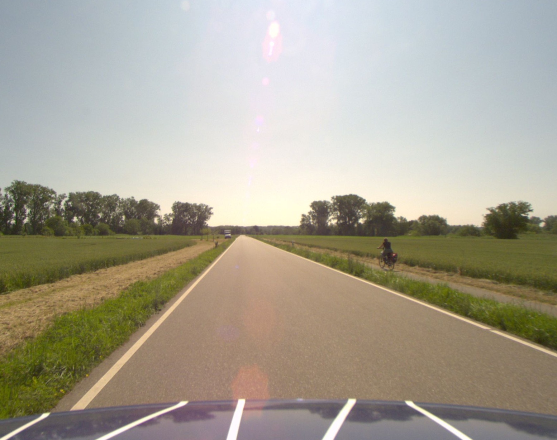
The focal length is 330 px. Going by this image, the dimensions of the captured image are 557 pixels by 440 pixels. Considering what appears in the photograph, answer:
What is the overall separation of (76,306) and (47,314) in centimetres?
102

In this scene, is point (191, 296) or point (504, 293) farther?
point (504, 293)

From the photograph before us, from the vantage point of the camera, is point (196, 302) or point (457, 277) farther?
point (457, 277)

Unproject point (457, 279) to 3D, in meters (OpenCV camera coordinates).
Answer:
(7.31, 2.53, 14.45)

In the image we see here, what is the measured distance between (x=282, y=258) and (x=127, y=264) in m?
10.8

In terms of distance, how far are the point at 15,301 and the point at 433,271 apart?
1777 cm

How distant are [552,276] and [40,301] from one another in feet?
56.9

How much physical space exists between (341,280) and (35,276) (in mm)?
11520

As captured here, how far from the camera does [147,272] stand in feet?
53.2

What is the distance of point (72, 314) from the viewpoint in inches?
288

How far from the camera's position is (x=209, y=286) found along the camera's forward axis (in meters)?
10.1

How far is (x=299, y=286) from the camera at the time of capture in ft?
33.4

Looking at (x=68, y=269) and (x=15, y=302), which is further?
(x=68, y=269)

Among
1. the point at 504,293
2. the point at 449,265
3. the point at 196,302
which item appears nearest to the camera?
the point at 196,302

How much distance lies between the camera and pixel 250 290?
9440mm

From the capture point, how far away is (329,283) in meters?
11.2

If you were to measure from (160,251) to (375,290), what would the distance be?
2514 cm

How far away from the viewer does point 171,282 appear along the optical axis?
9.55 metres

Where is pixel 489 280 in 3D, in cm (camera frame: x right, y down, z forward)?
(808, 239, 1364)

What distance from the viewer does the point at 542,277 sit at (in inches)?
467

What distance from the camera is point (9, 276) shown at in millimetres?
11126

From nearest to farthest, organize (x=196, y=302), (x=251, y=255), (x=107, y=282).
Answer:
(x=196, y=302)
(x=107, y=282)
(x=251, y=255)

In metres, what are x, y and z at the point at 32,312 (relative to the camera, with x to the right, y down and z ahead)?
(-6.58, 2.45, 7.87)
